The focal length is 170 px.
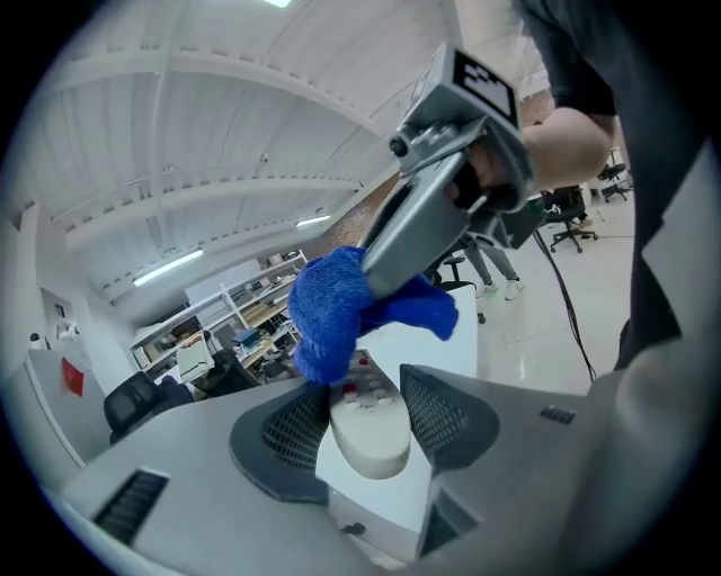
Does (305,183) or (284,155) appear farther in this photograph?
(305,183)

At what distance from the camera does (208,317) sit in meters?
3.091

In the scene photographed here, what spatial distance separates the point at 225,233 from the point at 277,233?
1528 mm

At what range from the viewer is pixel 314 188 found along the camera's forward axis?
3.060 m

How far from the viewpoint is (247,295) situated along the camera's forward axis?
9.897 feet

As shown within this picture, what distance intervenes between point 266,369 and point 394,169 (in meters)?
4.823

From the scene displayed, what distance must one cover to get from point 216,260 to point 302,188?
238.8 cm

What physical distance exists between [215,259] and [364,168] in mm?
4013

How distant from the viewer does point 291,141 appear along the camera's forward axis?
1775 millimetres

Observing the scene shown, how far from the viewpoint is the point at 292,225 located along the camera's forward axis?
4253 mm

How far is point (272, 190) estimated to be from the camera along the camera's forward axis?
2.365 metres

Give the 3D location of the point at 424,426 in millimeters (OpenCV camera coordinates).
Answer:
(27, 63, 60)

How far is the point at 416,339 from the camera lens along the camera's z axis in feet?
1.878

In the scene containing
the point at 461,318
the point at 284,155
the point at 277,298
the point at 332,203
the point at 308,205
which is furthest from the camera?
the point at 332,203

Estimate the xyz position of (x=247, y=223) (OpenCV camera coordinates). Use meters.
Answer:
(-2.424, -1.291, 3.036)

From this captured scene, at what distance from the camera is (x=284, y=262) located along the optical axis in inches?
141.73

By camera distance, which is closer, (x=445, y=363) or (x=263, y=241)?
(x=445, y=363)
